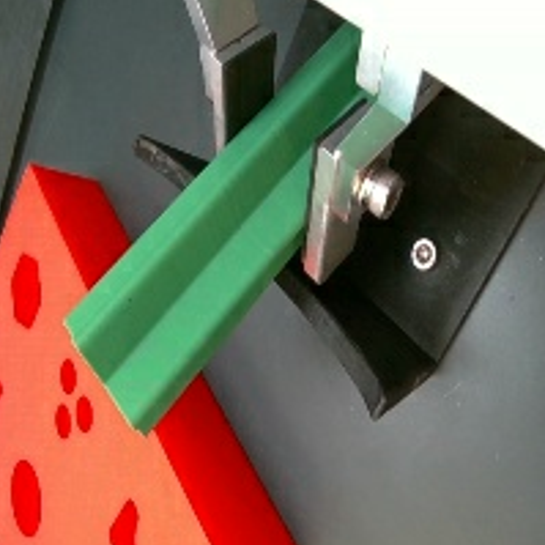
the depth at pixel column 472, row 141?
Around 16.8 cm
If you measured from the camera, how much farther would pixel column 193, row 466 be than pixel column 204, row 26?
Around 6.5 cm
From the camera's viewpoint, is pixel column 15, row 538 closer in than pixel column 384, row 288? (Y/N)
N
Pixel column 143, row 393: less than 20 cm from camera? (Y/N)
Y
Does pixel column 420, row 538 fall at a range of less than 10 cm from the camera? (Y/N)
N
